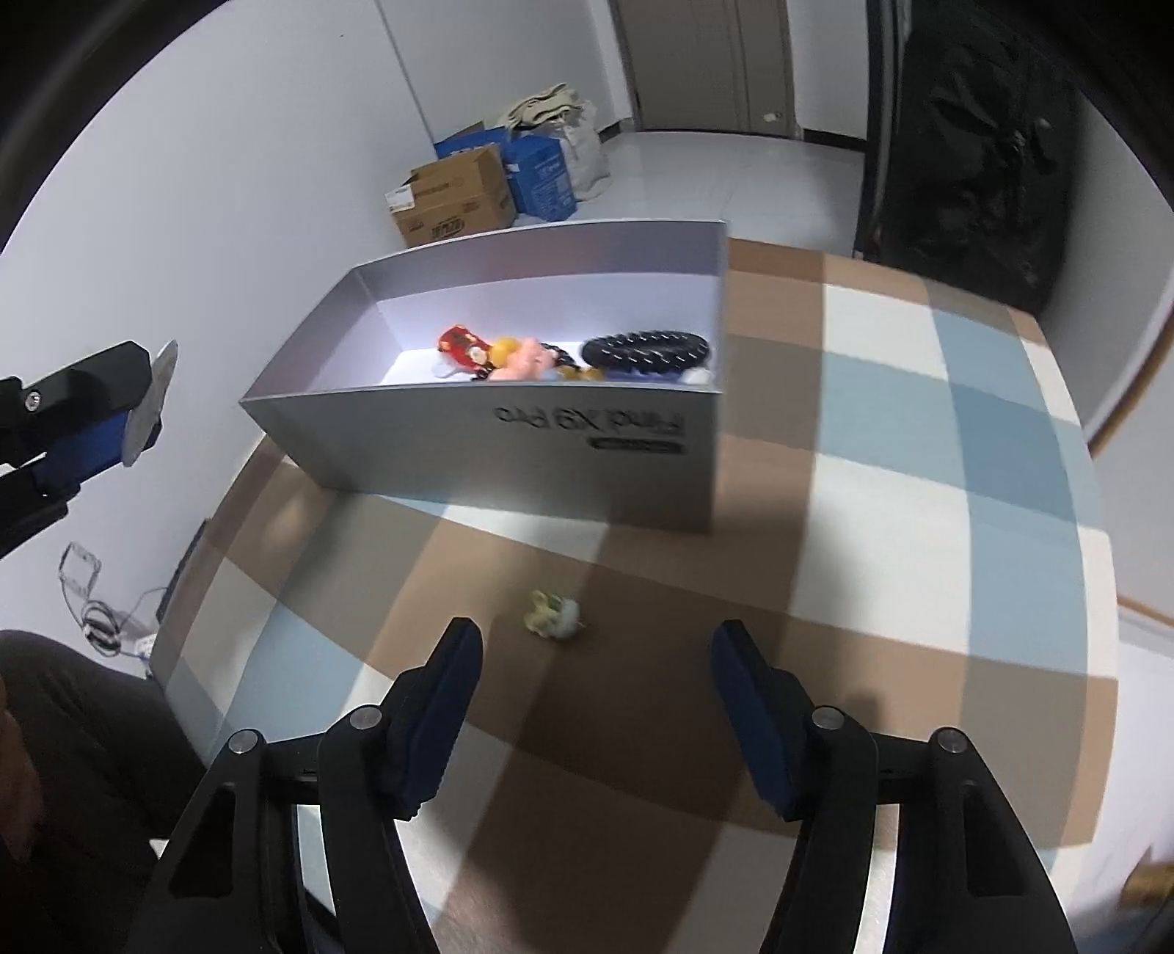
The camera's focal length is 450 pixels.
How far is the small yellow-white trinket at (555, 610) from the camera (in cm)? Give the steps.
Real size: about 1.4 cm
Opposite edges: (548, 639), (559, 595)
Size in pixels = sqrt((559 - 548)^2 + (639 - 595)^2) = 45 px
Depth = focal length * real size / size in pixels = 450 * 1.4 / 45 = 14.0 cm
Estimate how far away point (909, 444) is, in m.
0.143
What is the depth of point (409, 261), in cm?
17.6
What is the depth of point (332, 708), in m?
0.130
